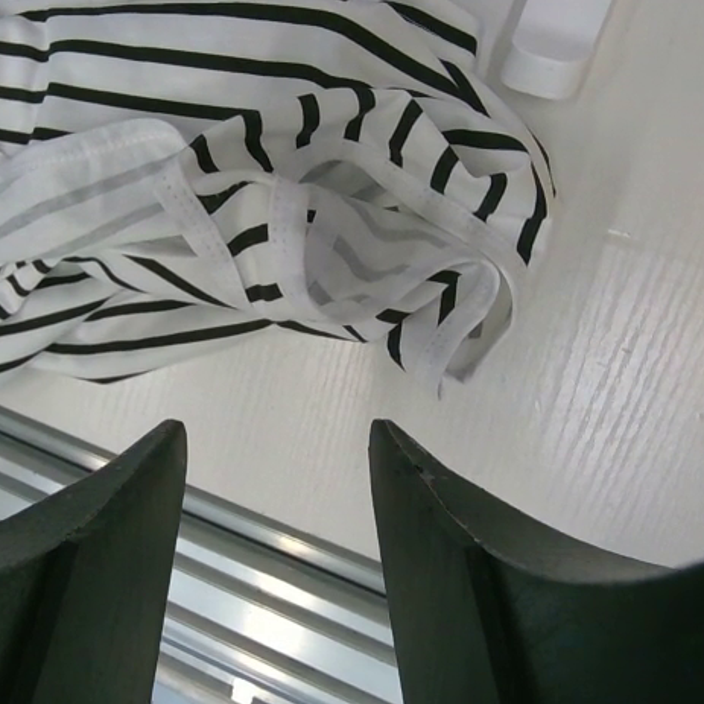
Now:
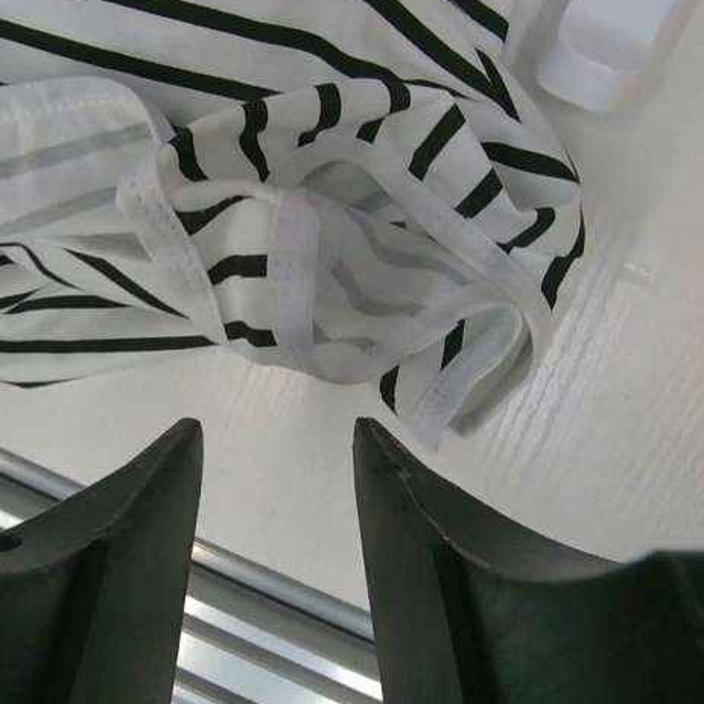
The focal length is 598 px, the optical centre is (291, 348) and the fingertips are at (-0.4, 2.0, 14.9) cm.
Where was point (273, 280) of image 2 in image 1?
[273, 242]
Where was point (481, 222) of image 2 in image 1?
[453, 195]
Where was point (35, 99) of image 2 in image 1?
[100, 140]
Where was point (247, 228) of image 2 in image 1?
[253, 207]
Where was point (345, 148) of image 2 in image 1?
[337, 147]
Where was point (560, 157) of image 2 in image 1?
[514, 135]
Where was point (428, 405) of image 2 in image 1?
[426, 356]
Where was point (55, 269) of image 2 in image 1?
[121, 275]
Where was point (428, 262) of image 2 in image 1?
[414, 234]
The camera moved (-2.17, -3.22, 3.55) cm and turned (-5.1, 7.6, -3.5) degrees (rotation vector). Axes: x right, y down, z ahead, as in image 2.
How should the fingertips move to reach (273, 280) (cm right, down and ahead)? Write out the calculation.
Same point in image 1: (273, 242)
Lens distortion: small
With the camera's turn undone = (273, 242) rotated by (5.1, -7.6, 3.5) degrees = (200, 181)
Disparity in y = 181 - 280 = -99 px
Pixels from centre = 181 - 348 = -167 px
Depth = (focal length * move down - pixels from centre * move ahead) / disparity = (598 * (-3.22) - (-167) * 3.55) / (-99) = (-1925.56 - (-592.85)) / (-99) = -1332.71 / (-99) = 13.5 cm
Right of the camera = (x - centre x) * depth / focal length = (273 - 291) * 13.5 / 598 = -0.4 cm
Down from the camera = (y - centre y) * depth / focal length = (280 - 348) * 13.5 / 598 = -1.5 cm
From the fingertips = (right, down, depth) - fingertips = (-0.4, -1.5, 13.5) - (-0.4, 2.0, 14.9) = (0.0, -3.5, -1.4) cm
If I closed now, would that point be between the fingertips? no
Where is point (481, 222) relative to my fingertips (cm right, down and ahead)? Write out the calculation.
Same point in image 1: (453, 195)
Lens distortion: small
With the camera's turn undone = (453, 195) rotated by (5.1, -7.6, 3.5) degrees = (384, 150)
Disparity in x = 384 - 481 = -97 px
Pixels from centre = 384 - 291 = 93 px
Depth = (focal length * move right - pixels from centre * move ahead) / disparity = (598 * (-2.17) - 93 * 3.55) / (-97) = (-1297.66 - 330.15) / (-97) = -1627.81 / (-97) = 16.8 cm
Right of the camera = (x - centre x) * depth / focal length = (481 - 291) * 16.8 / 598 = 5.3 cm
Down from the camera = (y - centre y) * depth / focal length = (222 - 348) * 16.8 / 598 = -3.5 cm
From the fingertips = (right, down, depth) - fingertips = (5.3, -3.5, 16.8) - (-0.4, 2.0, 14.9) = (5.7, -5.5, 1.9) cm
If I closed now, would that point be between the fingertips? no
